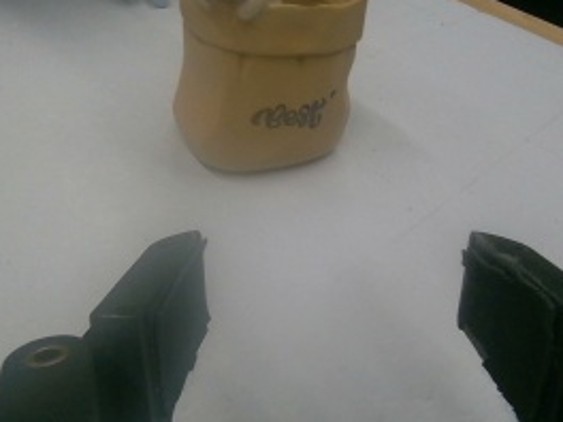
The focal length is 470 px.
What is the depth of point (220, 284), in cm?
17.9
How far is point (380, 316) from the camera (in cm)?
17.7
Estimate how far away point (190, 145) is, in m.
0.219
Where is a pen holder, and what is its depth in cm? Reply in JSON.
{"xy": [263, 92], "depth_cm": 19.2}
